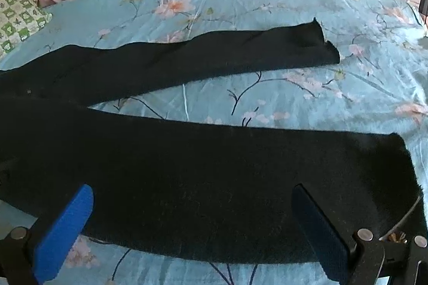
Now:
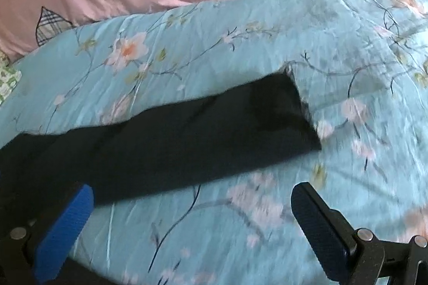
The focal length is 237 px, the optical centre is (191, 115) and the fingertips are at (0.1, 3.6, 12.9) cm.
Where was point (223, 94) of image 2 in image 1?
[268, 30]
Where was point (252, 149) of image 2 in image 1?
[295, 54]
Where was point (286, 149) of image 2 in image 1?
[318, 56]
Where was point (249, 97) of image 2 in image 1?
[287, 32]
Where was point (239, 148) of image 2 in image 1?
[286, 53]
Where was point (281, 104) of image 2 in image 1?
[311, 36]
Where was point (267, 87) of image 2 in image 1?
[300, 29]
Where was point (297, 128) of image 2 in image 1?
[324, 47]
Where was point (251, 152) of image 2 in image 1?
[295, 55]
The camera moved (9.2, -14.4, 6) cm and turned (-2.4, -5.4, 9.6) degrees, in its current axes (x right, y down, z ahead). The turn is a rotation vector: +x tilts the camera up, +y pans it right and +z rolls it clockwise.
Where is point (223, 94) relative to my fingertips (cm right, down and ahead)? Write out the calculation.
Same point in image 1: (268, 30)
Lens distortion: too large to triangulate
Depth by eye ≈ 26.0 cm
Right of the camera = (x - centre x) · depth / focal length = (223 - 191) · 26.0 / 237 = 3.5 cm
Down from the camera = (y - centre y) · depth / focal length = (94 - 115) · 26.0 / 237 = -2.3 cm
From the fingertips = (right, down, depth) - fingertips = (3.5, -2.3, 26.0) - (0.1, 3.6, 12.9) = (3.4, -5.9, 13.1) cm
Between the fingers? no
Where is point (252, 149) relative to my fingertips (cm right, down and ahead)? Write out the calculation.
Same point in image 1: (295, 54)
Lens distortion: too large to triangulate
Depth by eye ≈ 20.2 cm
Right of the camera ≈ 5.4 cm
Down from the camera ≈ 3.1 cm
From the fingertips = (right, down, depth) - fingertips = (5.4, 3.1, 20.2) - (0.1, 3.6, 12.9) = (5.3, -0.5, 7.3) cm
Between the fingers? no
